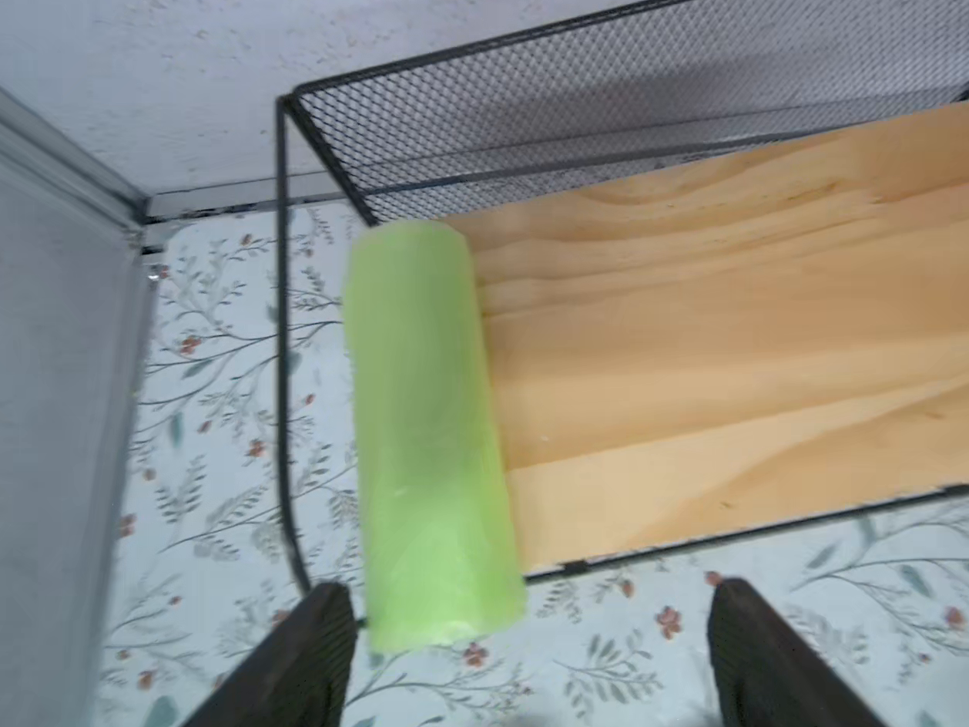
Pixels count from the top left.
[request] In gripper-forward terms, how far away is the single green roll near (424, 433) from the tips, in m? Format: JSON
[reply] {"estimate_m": 0.075}
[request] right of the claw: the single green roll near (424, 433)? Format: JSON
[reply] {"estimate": false}
